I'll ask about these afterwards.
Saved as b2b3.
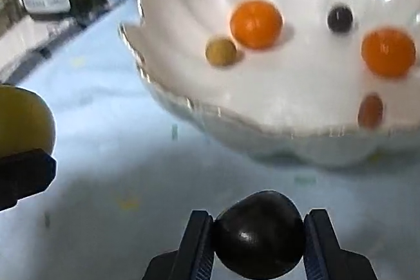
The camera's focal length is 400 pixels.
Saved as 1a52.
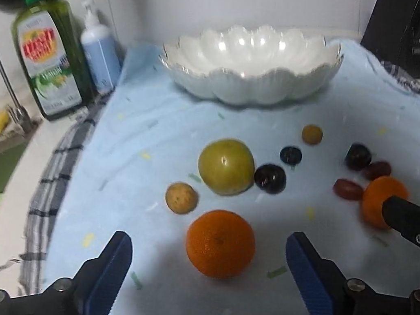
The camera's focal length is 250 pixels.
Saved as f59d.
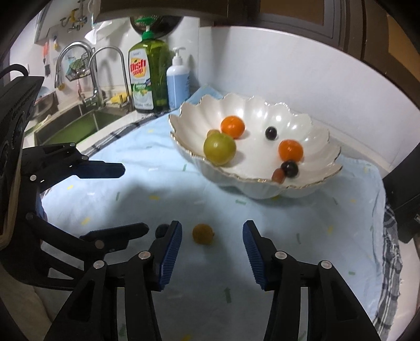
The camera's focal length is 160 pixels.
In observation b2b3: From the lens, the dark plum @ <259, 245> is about 0.109 m away.
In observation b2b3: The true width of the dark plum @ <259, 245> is 0.028 m.
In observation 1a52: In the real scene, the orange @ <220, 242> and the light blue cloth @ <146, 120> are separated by 0.225 m, point to point.
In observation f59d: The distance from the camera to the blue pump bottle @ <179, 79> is 0.341 m.
